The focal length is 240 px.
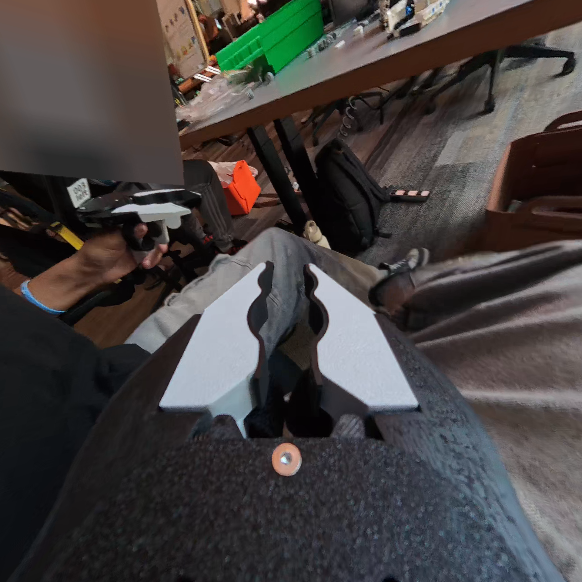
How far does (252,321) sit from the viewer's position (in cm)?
9.4

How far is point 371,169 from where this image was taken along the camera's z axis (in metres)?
1.564

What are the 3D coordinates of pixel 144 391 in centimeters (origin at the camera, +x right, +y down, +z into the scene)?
(-4.0, 2.8, 6.7)

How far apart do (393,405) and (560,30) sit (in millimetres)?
2873

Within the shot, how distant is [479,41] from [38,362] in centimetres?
57.4

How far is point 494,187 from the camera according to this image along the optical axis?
73.7 cm

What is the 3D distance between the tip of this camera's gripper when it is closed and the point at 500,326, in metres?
0.138

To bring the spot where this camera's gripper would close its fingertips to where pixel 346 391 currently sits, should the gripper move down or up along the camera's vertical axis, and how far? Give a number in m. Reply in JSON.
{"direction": "down", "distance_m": 0.043}

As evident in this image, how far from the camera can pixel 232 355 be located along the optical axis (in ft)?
0.255

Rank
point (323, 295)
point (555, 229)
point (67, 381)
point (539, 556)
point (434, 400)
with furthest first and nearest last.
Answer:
point (555, 229), point (67, 381), point (323, 295), point (434, 400), point (539, 556)

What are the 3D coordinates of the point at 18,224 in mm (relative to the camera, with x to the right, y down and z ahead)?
(-1030, -251, 921)

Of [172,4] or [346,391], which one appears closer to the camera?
[346,391]

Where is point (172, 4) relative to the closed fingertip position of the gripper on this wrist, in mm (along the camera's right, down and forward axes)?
(-524, -1259, 933)

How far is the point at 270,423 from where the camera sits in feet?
0.775

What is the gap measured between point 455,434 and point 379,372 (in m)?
0.022

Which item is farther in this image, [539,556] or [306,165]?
[306,165]

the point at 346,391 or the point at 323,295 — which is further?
the point at 323,295

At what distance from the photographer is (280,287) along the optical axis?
0.401 meters

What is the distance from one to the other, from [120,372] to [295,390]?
0.195 meters

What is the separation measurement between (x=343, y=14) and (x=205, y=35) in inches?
237.65

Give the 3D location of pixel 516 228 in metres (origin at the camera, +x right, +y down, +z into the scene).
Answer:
(0.614, -0.171, 0.664)

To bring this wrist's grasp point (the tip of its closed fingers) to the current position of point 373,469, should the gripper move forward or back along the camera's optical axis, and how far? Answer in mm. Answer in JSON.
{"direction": "back", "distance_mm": 104}

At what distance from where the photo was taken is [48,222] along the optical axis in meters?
0.869

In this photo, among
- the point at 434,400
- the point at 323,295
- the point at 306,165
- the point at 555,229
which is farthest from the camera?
the point at 306,165

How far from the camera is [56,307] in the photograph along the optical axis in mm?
383

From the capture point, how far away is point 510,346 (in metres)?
0.146

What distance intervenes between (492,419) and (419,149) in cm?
174.8
